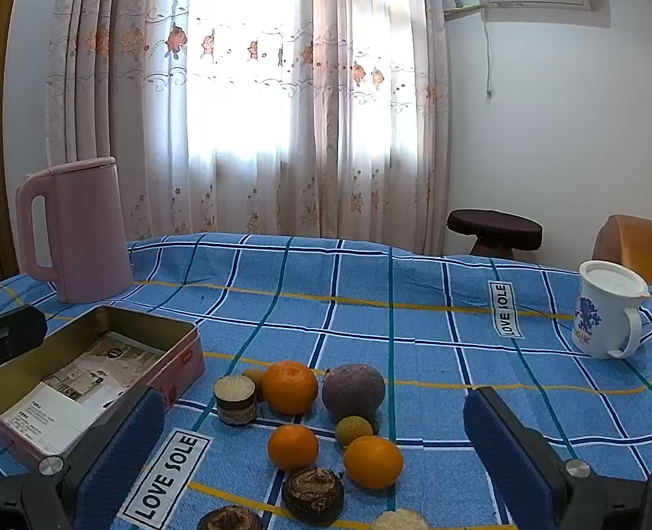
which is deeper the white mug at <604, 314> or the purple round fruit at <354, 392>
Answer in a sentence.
The white mug is more distant.
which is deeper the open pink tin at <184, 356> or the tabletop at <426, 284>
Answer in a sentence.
The tabletop is more distant.
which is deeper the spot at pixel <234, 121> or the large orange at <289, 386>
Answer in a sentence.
The spot at pixel <234, 121> is more distant.
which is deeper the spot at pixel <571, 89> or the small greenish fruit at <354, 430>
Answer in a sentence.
The spot at pixel <571, 89> is more distant.
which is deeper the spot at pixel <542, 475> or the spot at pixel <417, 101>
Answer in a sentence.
The spot at pixel <417, 101> is more distant.
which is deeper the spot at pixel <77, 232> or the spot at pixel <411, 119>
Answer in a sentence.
The spot at pixel <411, 119> is more distant.
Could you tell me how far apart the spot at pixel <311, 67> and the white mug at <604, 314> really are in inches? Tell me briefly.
About 56.9 inches apart.
